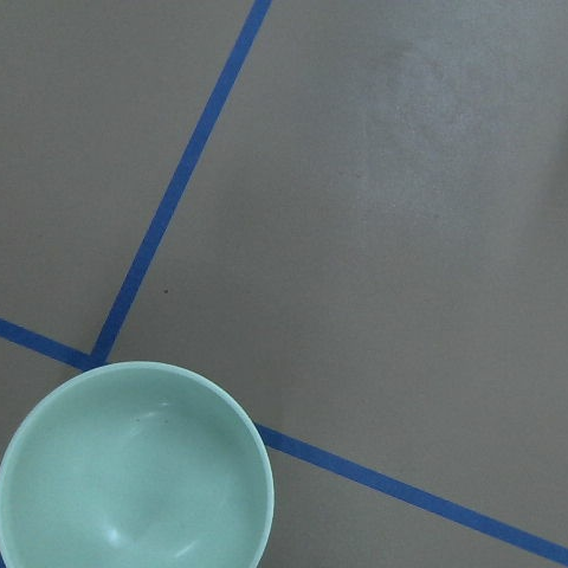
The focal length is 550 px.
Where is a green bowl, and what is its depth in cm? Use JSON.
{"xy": [137, 468], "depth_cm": 31.3}
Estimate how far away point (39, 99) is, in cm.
33.7
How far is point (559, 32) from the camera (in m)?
0.362
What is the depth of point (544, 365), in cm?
34.2
